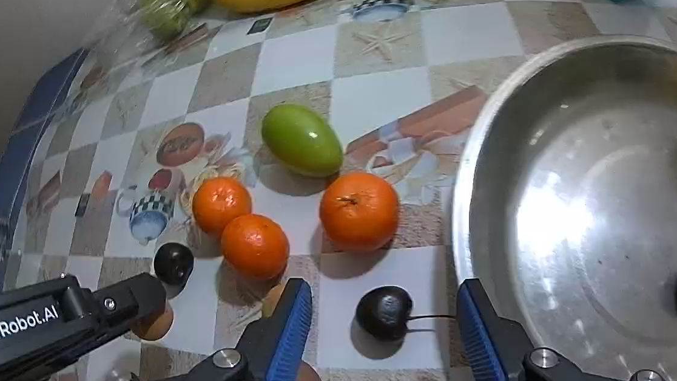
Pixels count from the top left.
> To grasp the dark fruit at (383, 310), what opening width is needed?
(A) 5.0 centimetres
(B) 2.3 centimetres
(B)
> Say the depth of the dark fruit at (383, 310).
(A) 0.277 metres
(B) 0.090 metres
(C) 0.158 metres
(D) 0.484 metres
(C)
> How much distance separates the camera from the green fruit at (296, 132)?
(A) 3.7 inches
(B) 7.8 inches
(B)
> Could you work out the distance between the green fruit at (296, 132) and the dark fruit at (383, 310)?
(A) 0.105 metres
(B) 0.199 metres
(A)
